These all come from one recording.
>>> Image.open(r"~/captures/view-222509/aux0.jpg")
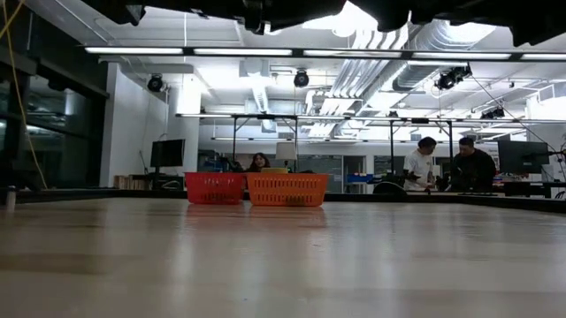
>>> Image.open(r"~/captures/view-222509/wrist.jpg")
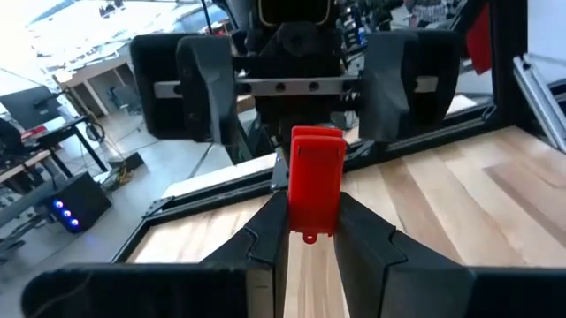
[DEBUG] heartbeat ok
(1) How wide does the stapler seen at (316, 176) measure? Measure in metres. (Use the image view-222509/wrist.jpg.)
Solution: 0.016
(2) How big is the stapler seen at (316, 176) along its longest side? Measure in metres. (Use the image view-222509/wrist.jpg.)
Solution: 0.040
